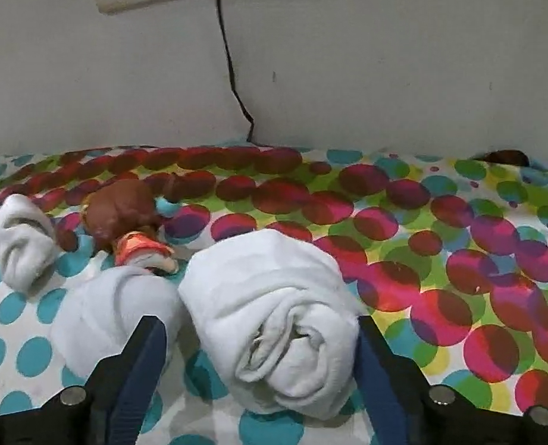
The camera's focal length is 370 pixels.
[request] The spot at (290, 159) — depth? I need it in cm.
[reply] 24.4 centimetres.
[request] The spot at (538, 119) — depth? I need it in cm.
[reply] 20.2 centimetres.
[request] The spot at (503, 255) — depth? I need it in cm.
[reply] 16.7 centimetres.
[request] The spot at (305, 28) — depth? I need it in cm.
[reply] 20.2 centimetres.
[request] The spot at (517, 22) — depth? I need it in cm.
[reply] 16.4 centimetres.
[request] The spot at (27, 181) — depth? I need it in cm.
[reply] 27.2 centimetres.
